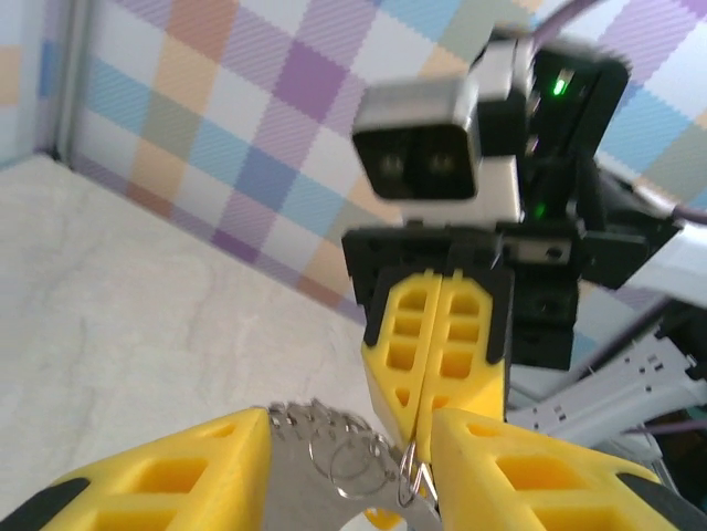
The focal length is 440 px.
* **real distance the point at 61,155 to the point at 380,19:** 575 millimeters.
* **the point at 17,63 camera distance:** 590 millimeters.
* **measured depth of the point at 43,233:** 579 millimeters.
* **depth of the point at 361,294:** 213 millimeters.
* **the point at 380,19 depth (from camera):** 583 millimeters.
* **lens-to-point at 61,155 distance:** 735 millimeters.
